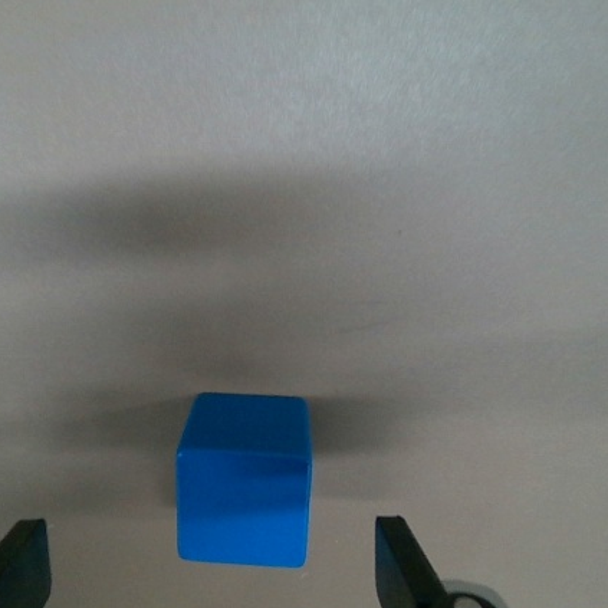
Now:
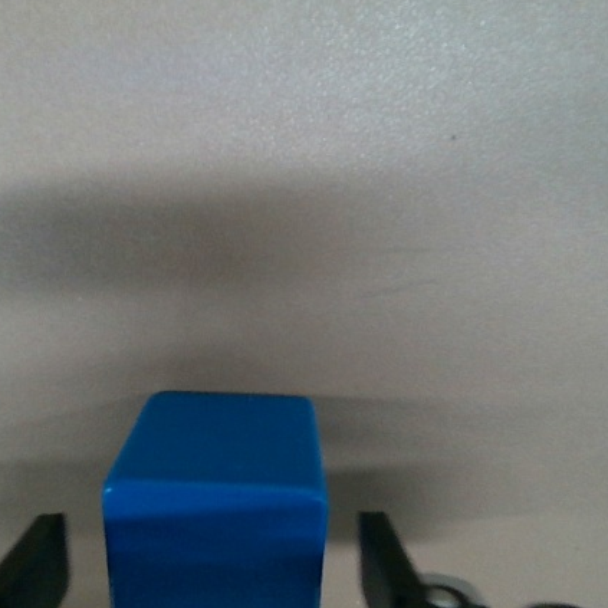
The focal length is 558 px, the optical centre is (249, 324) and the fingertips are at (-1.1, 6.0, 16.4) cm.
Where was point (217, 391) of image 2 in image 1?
[241, 392]
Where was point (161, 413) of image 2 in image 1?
[205, 407]
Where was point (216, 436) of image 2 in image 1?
[242, 422]
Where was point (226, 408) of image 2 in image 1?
[248, 404]
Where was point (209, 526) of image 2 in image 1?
[240, 476]
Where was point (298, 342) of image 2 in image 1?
[297, 361]
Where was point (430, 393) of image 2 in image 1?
[389, 394]
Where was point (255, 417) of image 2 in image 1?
[267, 410]
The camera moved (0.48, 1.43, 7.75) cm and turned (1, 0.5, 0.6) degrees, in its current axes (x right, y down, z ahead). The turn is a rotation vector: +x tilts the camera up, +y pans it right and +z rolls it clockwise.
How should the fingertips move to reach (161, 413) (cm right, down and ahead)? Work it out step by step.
Same point in image 1: (205, 407)
Lens distortion: small
Without the rotation = (205, 407) rotated by (-1, -0.5, -0.6) degrees = (201, 418)
Shift in x = 201 - 161 = 40 px
Pixels from centre = 201 - 249 = -48 px
Depth = (focal length × move right - pixels from centre × move ahead) / shift = (558 × 0.48 - (-48) × 7.75) / 40 = (267.84 - (-372)) / 40 = 639.84 / 40 = 16.0 cm
Right of the camera = (x - centre x) × depth / focal length = (161 - 249) × 16.0 / 558 = -2.5 cm
Down from the camera = (y - centre y) × depth / focal length = (413 - 324) × 16.0 / 558 = 2.6 cm
From the fingertips = (right, down, depth) - fingertips = (-2.5, 2.6, 16.0) - (-1.1, 6.0, 16.4) = (-1.4, -3.4, -0.4) cm
Would closing now pinch that exact spot? no
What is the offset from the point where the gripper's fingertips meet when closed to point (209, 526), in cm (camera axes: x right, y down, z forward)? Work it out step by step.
Same point in image 1: (240, 476)
Lens distortion: small
Without the rotation = (240, 476) rotated by (-1, -0.5, -0.6) degrees = (237, 487)
Shift in y = 487 - 526 = -39 px
Pixels from centre = 487 - 324 = 163 px
Depth = (focal length × move down - pixels from centre × move ahead) / shift = (558 × 1.43 - 163 × 7.75) / (-39) = (797.94 - 1263.25) / (-39) = -465.31 / (-39) = 11.9 cm
Right of the camera = (x - centre x) × depth / focal length = (209 - 249) × 11.9 / 558 = -0.9 cm
Down from the camera = (y - centre y) × depth / focal length = (526 - 324) × 11.9 / 558 = 4.3 cm
From the fingertips = (right, down, depth) - fingertips = (-0.9, 4.3, 11.9) - (-1.1, 6.0, 16.4) = (0.2, -1.7, -4.5) cm
Would closing now pinch that exact spot? no
